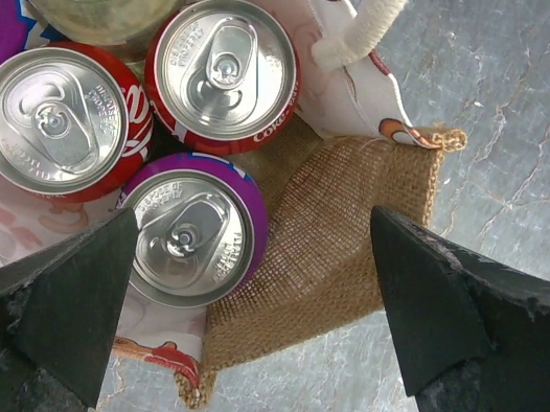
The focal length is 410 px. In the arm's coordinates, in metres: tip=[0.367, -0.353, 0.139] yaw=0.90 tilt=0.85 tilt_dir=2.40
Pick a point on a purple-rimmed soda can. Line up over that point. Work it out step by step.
Purple-rimmed soda can: at (189, 229)
Spot straight below the gripper: (248, 209)
Offset right in the picture ≈ -0.023 m
Offset up in the picture ≈ -0.007 m
Picture right, in the arm's axes = (cos(yaw), sin(yaw)) = (cos(0.90), sin(0.90)) = (0.622, 0.783)
Picture up, in the arm's axes = (-sin(yaw), cos(yaw)) = (-0.783, 0.622)
Move = offset right × picture right + offset up × picture up = -0.023 × (0.622, 0.783) + (-0.007) × (-0.783, 0.622) = (-0.009, -0.022) m
Goal = tip + move = (0.367, -0.353) + (-0.009, -0.022) = (0.358, -0.375) m
Length of the move = √((-0.009)² + (-0.022)²) = 0.024 m
Lined up before the move (within 0.02 m)? 0.024 ≥ 0.02, so no
